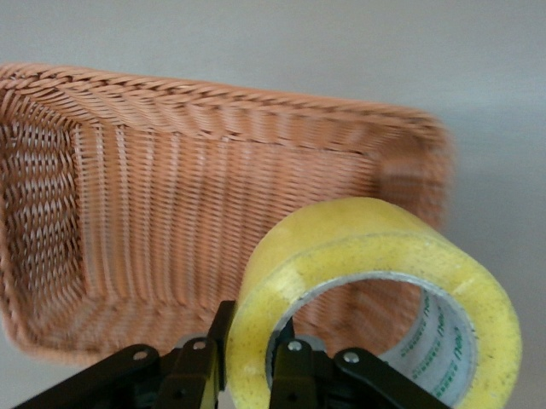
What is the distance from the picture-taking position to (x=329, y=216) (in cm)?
13.7

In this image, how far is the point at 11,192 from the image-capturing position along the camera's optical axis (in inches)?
10.27

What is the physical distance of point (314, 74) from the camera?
0.28 m

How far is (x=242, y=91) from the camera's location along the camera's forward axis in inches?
8.99

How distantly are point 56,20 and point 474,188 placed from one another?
0.39 metres

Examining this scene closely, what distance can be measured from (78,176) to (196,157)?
0.11 meters

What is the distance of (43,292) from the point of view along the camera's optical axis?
11.81 inches

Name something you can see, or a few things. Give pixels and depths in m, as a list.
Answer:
- brown basket (171,221): 0.312 m
- tape (375,289): 0.296 m

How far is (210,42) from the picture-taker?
0.905 ft

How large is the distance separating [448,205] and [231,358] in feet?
0.84

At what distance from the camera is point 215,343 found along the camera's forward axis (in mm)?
121

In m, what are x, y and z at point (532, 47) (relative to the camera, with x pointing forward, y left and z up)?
(0.270, -0.211, 0.132)

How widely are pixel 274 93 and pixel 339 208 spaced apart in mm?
121

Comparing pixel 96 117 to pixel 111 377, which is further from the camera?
pixel 96 117

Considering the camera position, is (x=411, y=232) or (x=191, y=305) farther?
(x=191, y=305)

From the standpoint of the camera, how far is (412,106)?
28.4 cm

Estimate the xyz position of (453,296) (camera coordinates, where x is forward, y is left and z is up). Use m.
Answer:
(0.115, -0.062, -0.031)
